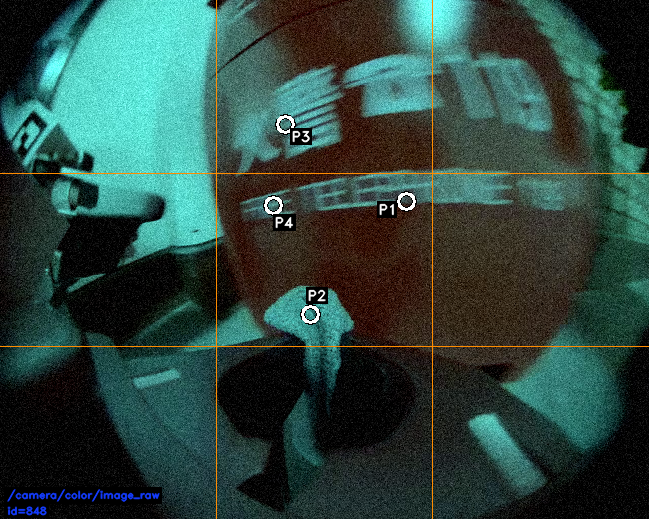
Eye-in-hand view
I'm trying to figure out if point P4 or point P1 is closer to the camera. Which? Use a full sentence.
The nearer to the camera, of point P4 and point P1, is point P1.
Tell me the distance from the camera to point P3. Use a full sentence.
Relative to the camera, point P3 sits at a depth of 3.2 inches.
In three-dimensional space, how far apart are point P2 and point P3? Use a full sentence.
Point P3 lies at a distance from point P2 of about 5.0 inches.
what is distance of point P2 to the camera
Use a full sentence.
By my estimate, point P2 is 3.7 inches from the camera.
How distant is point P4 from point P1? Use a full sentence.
Measured point to point, point P1 and point P4 are 3.5 inches apart.
